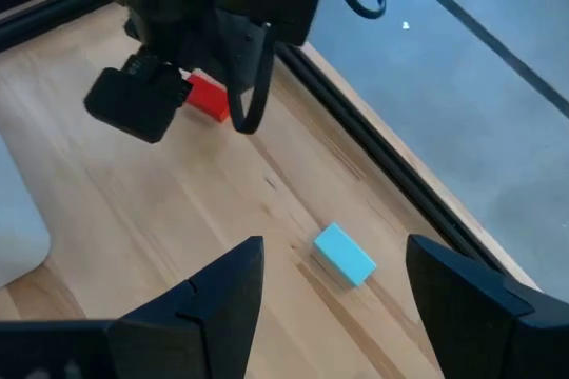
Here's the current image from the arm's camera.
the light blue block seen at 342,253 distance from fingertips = 9.1 in
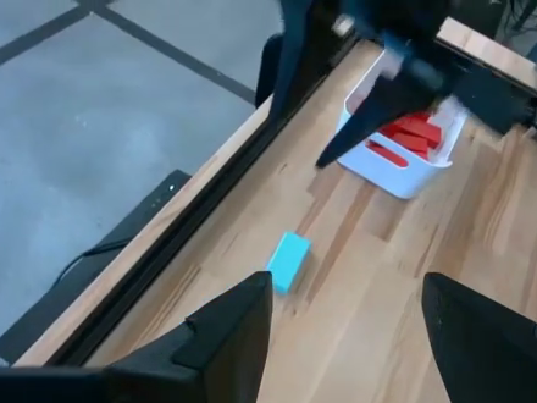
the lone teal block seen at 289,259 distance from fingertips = 11.8 in
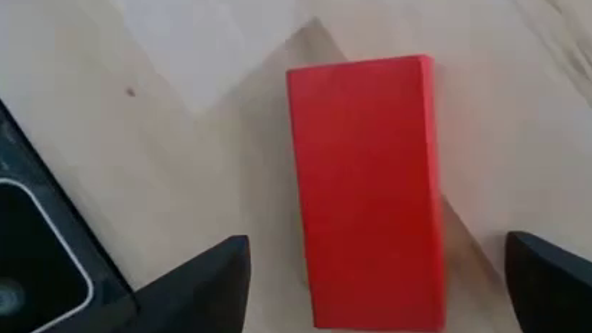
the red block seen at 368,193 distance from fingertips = 0.7 in
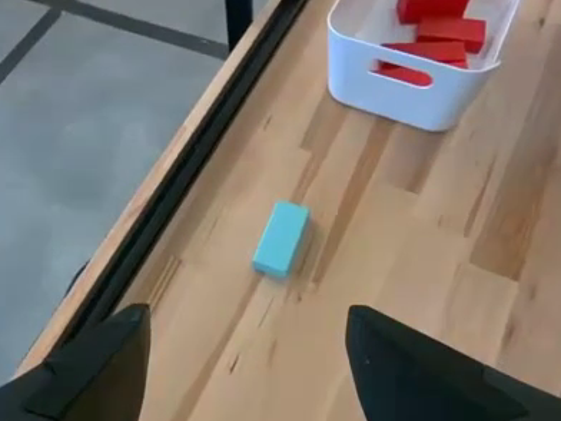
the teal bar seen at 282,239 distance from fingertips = 10.7 in
